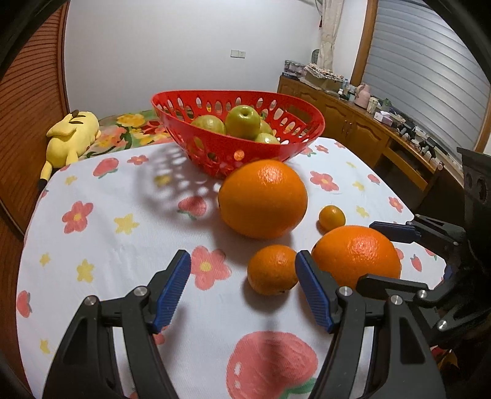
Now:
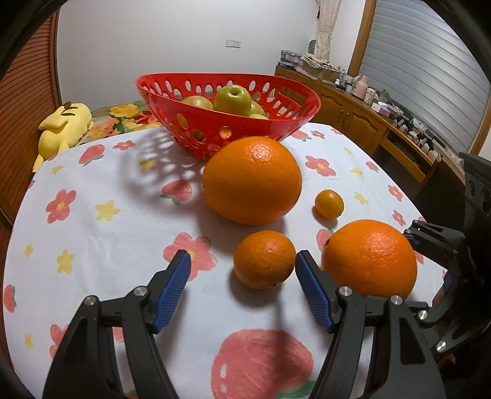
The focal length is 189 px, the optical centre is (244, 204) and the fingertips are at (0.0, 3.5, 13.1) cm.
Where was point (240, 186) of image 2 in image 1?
[254, 207]
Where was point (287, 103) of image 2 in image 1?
[293, 121]
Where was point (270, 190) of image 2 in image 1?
[280, 209]
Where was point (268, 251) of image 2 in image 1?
[278, 263]
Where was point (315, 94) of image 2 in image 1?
[319, 113]
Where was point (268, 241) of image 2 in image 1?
[278, 254]
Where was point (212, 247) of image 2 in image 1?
[227, 259]
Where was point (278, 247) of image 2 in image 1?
[287, 259]
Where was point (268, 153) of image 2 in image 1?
[278, 176]
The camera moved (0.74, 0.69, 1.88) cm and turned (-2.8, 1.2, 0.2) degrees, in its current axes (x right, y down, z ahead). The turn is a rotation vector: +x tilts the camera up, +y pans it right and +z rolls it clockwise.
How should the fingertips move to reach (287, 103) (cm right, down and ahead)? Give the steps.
Same point in image 1: (293, 121)
Lens distortion: too large to triangulate
Estimated depth ≈ 27.2 cm
Right of the camera ≈ 7.1 cm
Down from the camera ≈ -16.4 cm
Offset = (right, down, depth) - fingertips = (7.1, -16.4, 27.2) - (0.0, 3.5, 13.1) = (7.1, -19.9, 14.1) cm
Between the fingers? no
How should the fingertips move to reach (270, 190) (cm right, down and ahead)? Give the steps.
Same point in image 1: (280, 209)
Lens distortion: small
Without the rotation = (280, 209) rotated by (2.8, -1.2, -0.2) degrees = (276, 200)
Disparity in y = 200 - 190 = 10 px
Pixels from centre = 200 - 204 = -4 px
Depth = (focal length · move down - pixels from centre · move ahead) / disparity = (189 · 0.69 - (-4) · 1.88) / 10 = (130.41 - (-7.52)) / 10 = 137.93 / 10 = 13.8 cm
Right of the camera = (x - centre x) · depth / focal length = (270 - 244) · 13.8 / 189 = 1.9 cm
Down from the camera = (y - centre y) · depth / focal length = (190 - 204) · 13.8 / 189 = -1.0 cm
Offset = (right, down, depth) - fingertips = (1.9, -1.0, 13.8) - (0.0, 3.5, 13.1) = (1.9, -4.5, 0.7) cm
Between the fingers? no
